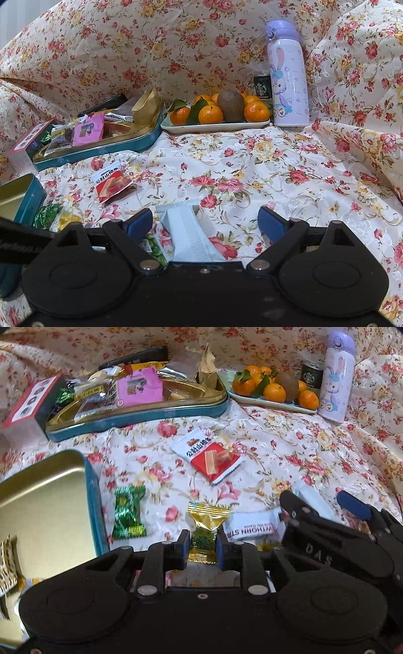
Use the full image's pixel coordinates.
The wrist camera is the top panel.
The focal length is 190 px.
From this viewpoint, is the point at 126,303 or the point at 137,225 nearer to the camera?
the point at 126,303

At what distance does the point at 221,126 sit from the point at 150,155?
11.7cm

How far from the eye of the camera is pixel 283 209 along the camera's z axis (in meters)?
0.16

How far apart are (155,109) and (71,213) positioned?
23.0 cm

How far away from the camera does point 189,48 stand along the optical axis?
32.4cm

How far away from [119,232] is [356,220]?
6.98 inches

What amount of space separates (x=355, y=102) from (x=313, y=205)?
180 millimetres

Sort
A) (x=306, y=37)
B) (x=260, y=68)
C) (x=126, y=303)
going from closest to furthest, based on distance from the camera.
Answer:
(x=126, y=303), (x=306, y=37), (x=260, y=68)

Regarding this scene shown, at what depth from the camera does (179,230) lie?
119mm

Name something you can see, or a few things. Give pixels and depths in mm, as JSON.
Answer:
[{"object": "teal tray", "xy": [100, 151], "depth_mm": 269}, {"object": "white packet", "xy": [186, 232], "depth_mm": 117}, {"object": "purple bunny bottle", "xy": [287, 76], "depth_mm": 255}]

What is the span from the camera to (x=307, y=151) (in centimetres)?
22.3

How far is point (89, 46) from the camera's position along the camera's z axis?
0.29 m

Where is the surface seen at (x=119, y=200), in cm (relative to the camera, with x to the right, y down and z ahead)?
(-9.9, 3.9, 19.5)

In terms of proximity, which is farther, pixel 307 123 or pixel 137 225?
pixel 307 123

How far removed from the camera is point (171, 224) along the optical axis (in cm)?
12.4

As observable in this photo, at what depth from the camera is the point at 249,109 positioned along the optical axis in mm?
297

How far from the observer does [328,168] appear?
194mm

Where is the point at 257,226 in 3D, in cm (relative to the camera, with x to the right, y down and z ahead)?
(4.3, 5.1, 14.8)
